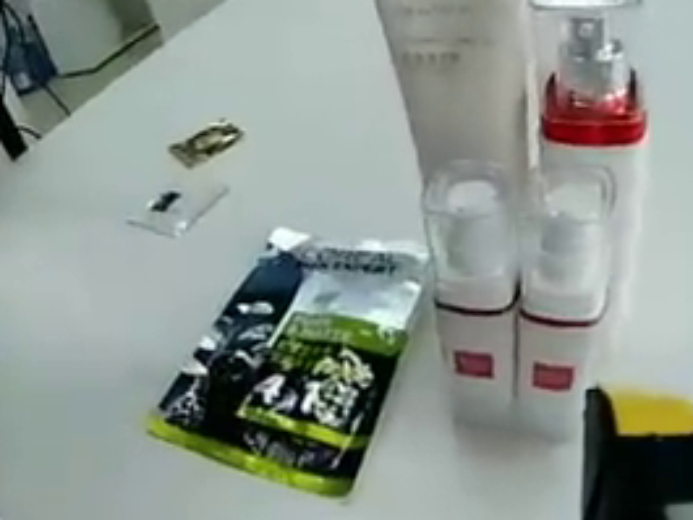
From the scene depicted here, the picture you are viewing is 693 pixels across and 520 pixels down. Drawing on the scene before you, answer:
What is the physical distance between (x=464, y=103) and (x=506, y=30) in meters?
0.032

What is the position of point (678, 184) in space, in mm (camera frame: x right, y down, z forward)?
(213, -37, 302)

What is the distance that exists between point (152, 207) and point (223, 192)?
0.064m

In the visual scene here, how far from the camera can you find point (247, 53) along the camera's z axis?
67.1 cm

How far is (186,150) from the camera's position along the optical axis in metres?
0.496

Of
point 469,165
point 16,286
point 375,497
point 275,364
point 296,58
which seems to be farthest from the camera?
point 296,58

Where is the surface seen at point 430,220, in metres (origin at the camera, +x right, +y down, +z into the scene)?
(0.025, -0.011, 0.163)

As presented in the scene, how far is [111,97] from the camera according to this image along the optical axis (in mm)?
678

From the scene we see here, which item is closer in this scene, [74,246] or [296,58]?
[74,246]

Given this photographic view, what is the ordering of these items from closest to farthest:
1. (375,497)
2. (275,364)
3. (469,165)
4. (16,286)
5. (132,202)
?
(469,165), (375,497), (275,364), (16,286), (132,202)

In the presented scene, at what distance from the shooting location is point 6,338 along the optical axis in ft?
1.116

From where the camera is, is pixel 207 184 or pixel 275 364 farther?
pixel 207 184

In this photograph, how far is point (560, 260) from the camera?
15.2 centimetres

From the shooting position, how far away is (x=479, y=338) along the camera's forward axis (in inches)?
7.24

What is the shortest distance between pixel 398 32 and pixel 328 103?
0.324 metres

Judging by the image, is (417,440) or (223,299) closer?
(417,440)

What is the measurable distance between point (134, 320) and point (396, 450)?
191mm

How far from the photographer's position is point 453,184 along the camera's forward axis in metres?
0.165

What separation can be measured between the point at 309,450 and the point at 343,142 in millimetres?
268

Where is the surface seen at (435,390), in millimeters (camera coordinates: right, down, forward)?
(42, 62, 250)

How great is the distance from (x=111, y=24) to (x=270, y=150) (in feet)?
12.095

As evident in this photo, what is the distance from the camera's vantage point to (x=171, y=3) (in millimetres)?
2761

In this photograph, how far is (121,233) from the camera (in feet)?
1.352
